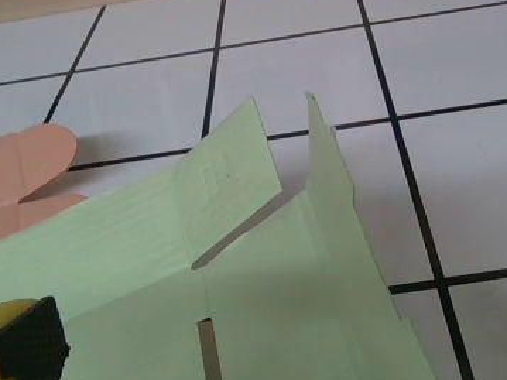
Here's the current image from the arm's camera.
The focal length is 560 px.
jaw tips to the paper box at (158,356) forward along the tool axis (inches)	2.7
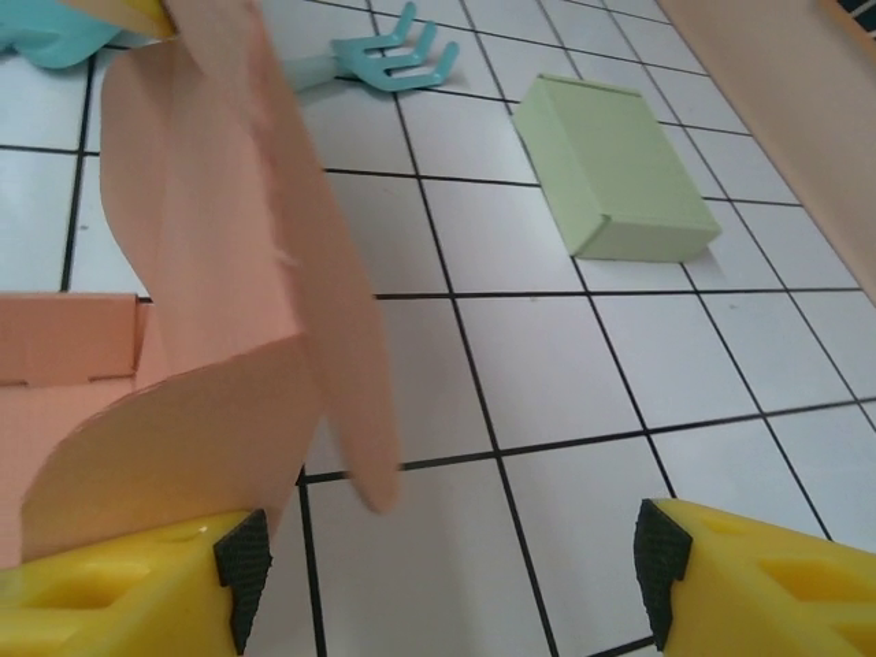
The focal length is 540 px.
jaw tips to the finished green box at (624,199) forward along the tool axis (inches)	11.8
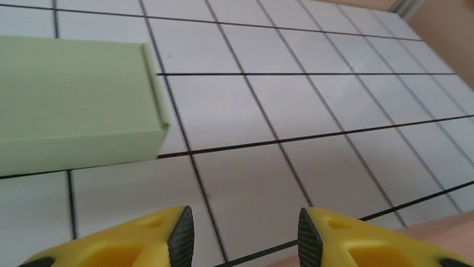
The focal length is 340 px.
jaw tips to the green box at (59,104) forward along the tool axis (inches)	5.7
